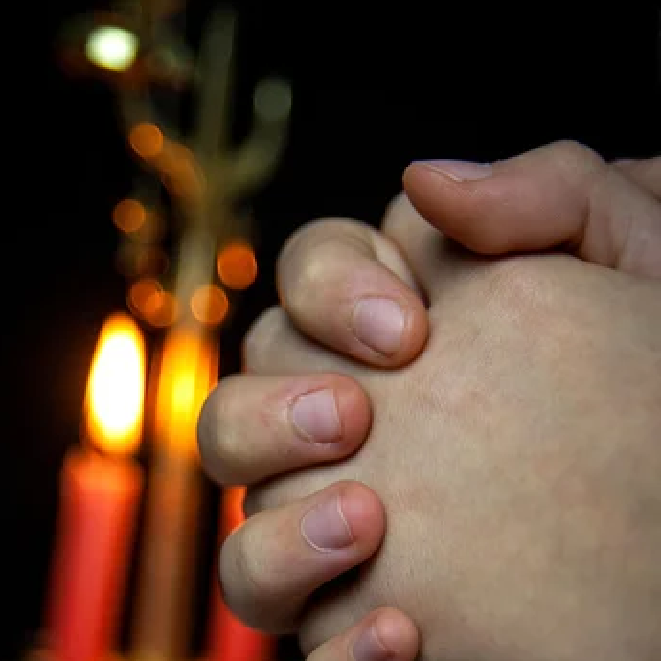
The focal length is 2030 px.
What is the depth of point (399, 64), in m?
0.611
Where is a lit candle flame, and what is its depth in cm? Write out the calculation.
Position in the image: (117, 387)
Endpoints: (112, 453), (121, 315)
Span in the image = √((121 - 112)² + (453 - 315)²) = 138 px
Physical span ≈ 3.5 cm
Distance from the camera = focal length · physical span / span in the image = 2030 · 3.5 / 138 = 51.5 cm
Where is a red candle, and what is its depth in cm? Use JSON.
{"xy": [96, 514], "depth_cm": 52.3}
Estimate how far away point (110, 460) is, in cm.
53.9
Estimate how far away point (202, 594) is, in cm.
66.6
